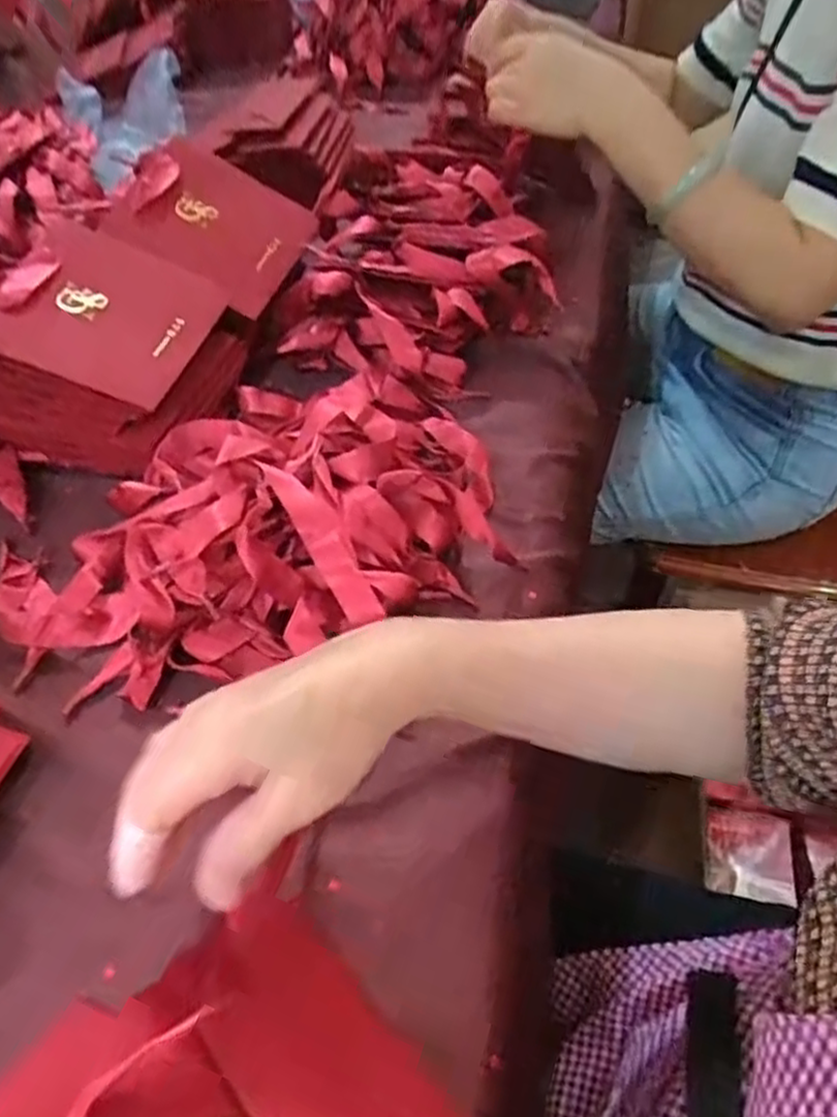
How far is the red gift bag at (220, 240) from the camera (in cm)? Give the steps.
Edge pixels: (111, 209), (268, 304)
True span ≈ 15.2 cm
Span in the image = √((268 - 111)² + (304 - 209)²) = 184 px
Focal length ≈ 740 px
Distance = focal length × true span / span in the image = 740 × 15.2 / 184 = 61.1 cm
